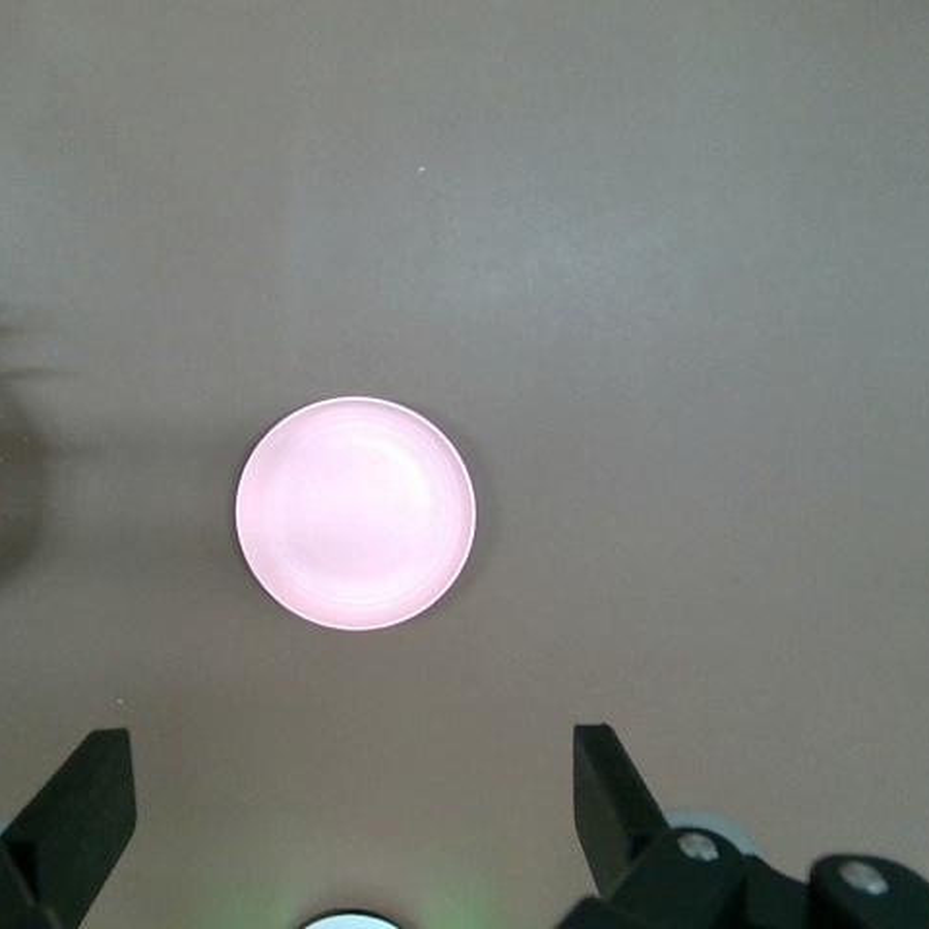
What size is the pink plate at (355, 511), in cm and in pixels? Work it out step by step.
Actual size ≈ 19.9 cm
Edge pixels: (235, 513), (475, 513)
Apparent size = 475 − 235 = 240 px
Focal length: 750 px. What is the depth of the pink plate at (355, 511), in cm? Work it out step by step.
Depth = focal length × actual size ÷ apparent size = 750 × 19.9 ÷ 240 = 62.2 cm
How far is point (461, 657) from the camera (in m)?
0.665
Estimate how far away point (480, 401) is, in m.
0.627
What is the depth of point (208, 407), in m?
0.629
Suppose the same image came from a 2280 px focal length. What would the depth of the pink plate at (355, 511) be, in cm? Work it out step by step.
Depth = focal length × actual size ÷ apparent size = 2280 × 19.9 ÷ 240 = 189.1 cm
